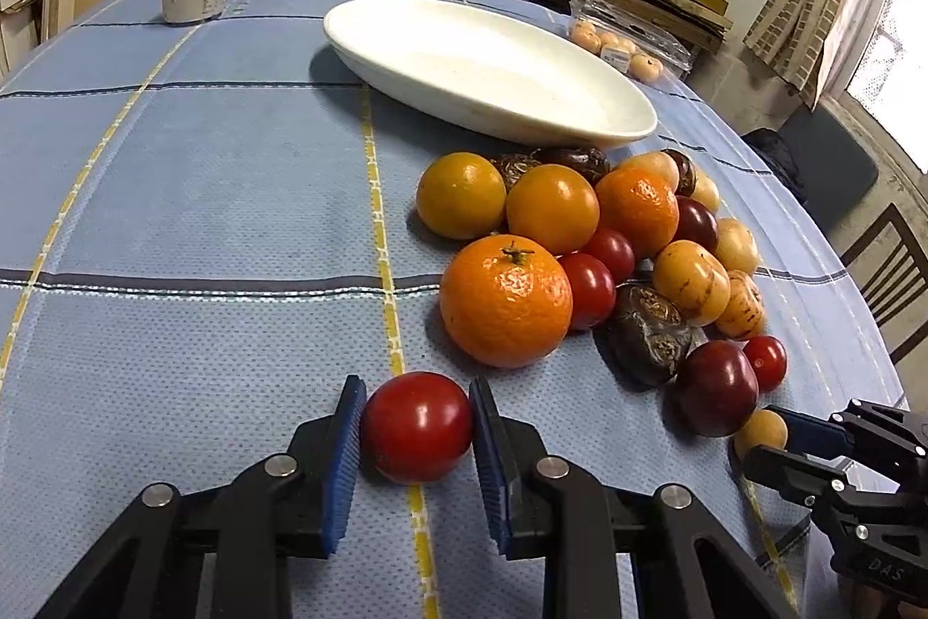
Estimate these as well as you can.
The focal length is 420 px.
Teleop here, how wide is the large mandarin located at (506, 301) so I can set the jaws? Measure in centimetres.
4.6 centimeters.

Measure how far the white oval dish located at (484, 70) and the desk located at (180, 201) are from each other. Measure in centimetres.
25.7 centimeters.

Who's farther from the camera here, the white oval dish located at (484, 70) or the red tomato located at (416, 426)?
The white oval dish.

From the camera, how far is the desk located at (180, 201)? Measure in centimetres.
16.4 centimeters.

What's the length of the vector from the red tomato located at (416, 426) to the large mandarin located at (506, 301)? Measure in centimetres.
4.8 centimeters.

